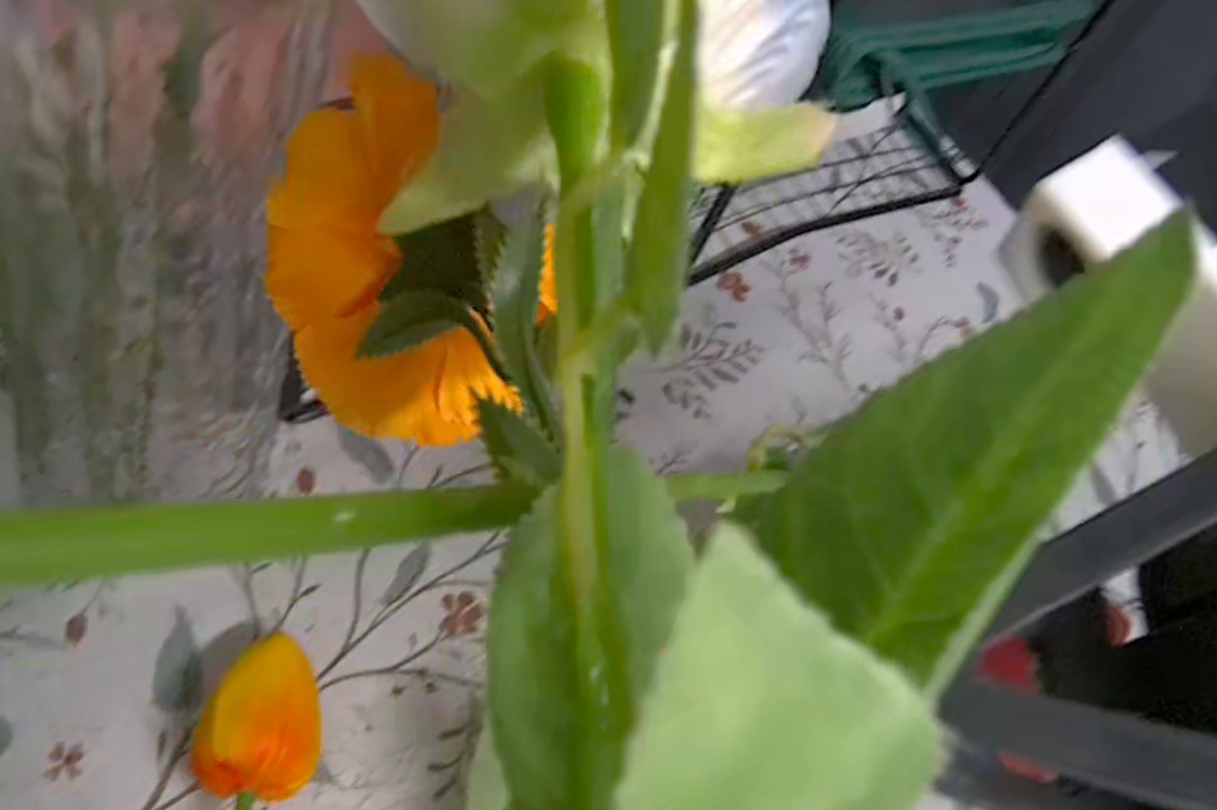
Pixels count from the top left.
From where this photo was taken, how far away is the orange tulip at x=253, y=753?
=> Roughly 11.2 inches.
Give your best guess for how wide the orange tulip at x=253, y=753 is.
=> Roughly 1.2 inches.
